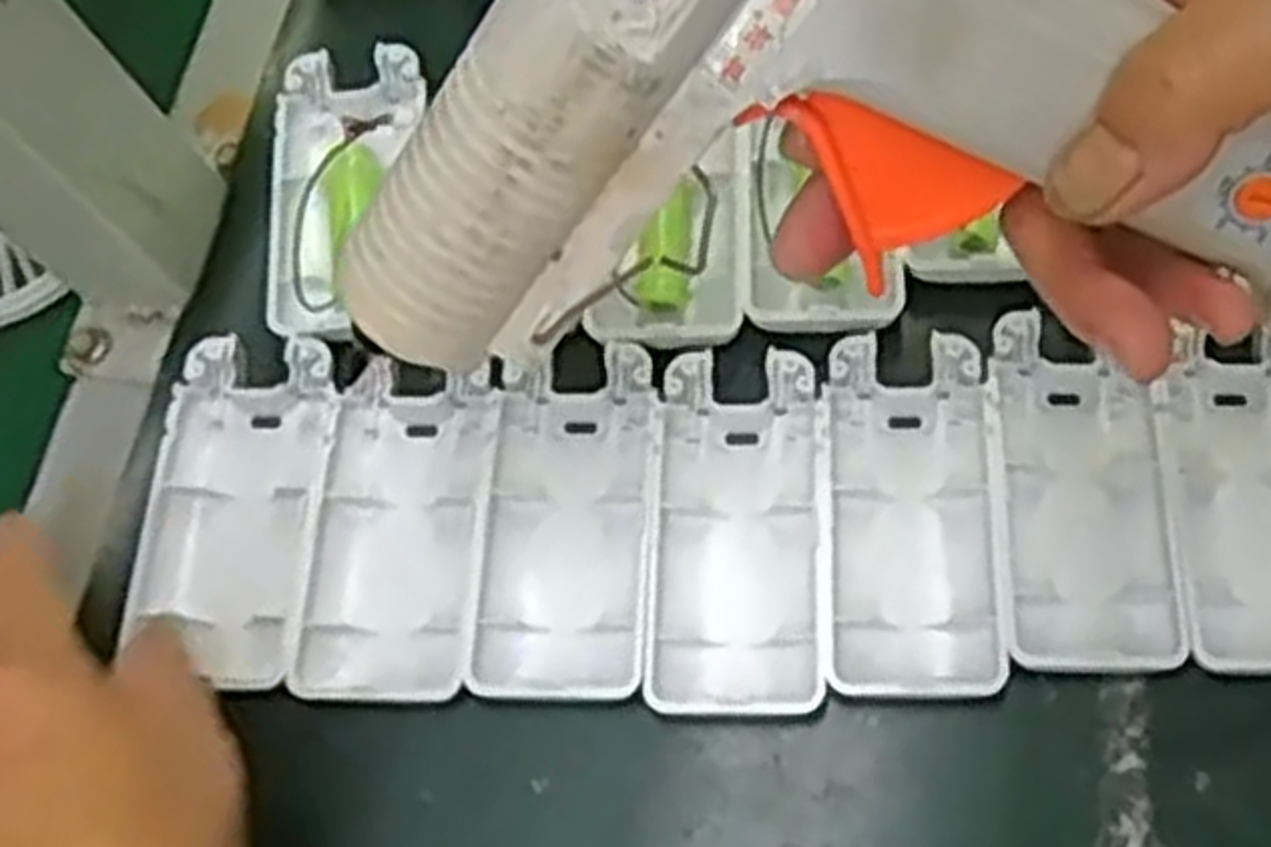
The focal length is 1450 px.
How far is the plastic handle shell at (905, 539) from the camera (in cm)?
38.2
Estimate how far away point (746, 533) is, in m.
0.377
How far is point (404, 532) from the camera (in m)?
0.388
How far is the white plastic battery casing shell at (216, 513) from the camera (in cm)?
39.1
